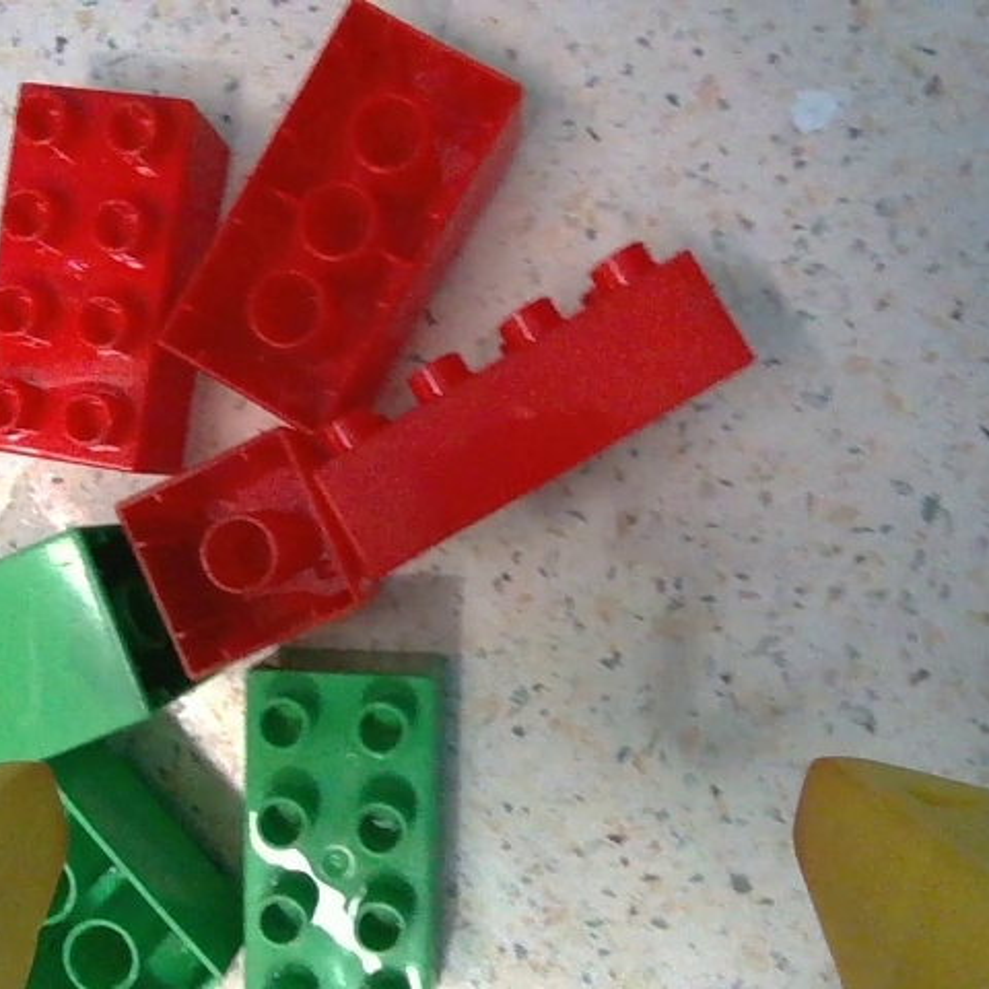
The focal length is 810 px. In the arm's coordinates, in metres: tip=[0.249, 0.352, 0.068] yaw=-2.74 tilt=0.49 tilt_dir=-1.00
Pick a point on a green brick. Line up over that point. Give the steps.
Green brick: at (38, 654)
Spot straight below the gripper: (450, 710)
Error right in the image: about -0.064 m
Error up in the image: about 0.013 m
Image right, in the arm's axes = (cos(yaw), sin(yaw)) = (cos(-2.74), sin(-2.74)) = (-0.920, -0.391)
Image up, in the arm's axes = (-sin(yaw), cos(yaw)) = (0.391, -0.920)
Move = error right * image right + error up * image up = -0.064 * (-0.920, -0.391) + 0.013 * (0.391, -0.920) = (0.064, 0.013) m
Goal = tip + move = (0.249, 0.352) + (0.064, 0.013) = (0.313, 0.365) m
Length of the move = sqrt(0.064^2 + 0.013^2) = 0.065 m
Lined up before the move (within 0.02 m)? 0.065 >= 0.02, so no
